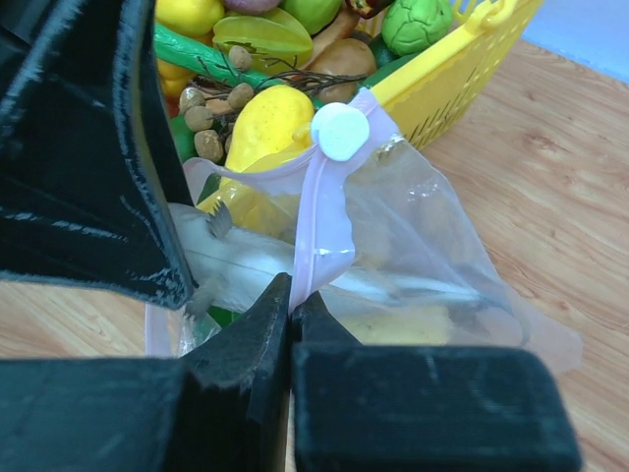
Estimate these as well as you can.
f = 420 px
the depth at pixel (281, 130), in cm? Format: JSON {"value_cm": 31.2}
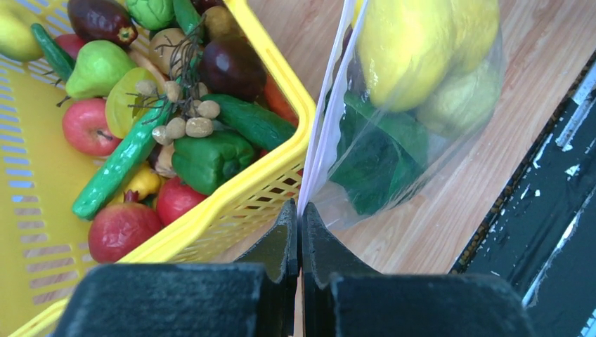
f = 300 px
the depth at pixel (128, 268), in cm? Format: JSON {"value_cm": 3.4}
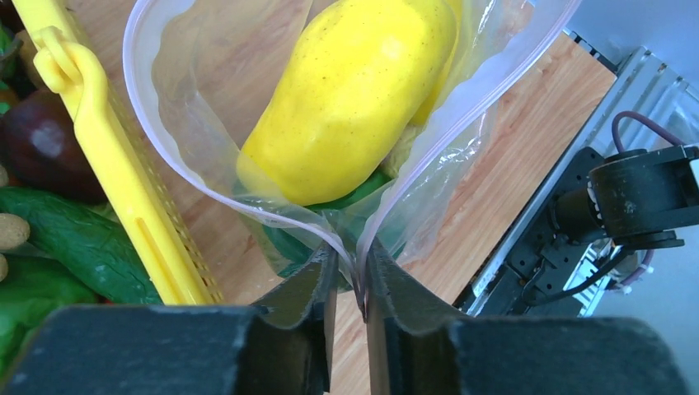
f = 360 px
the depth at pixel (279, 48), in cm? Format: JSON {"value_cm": 42.8}
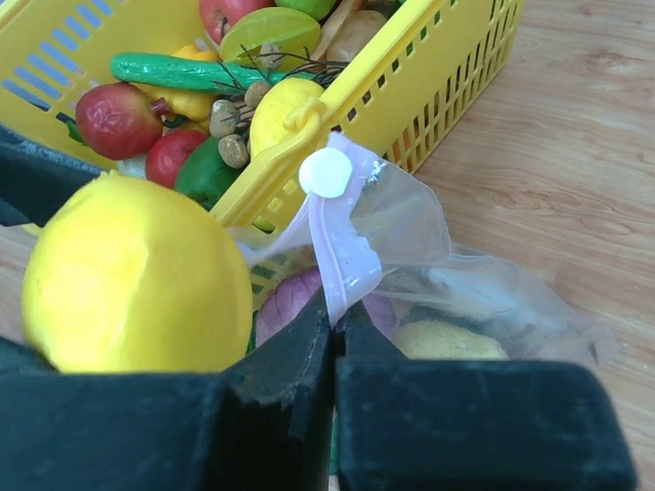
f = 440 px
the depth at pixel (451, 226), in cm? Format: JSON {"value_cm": 45.0}
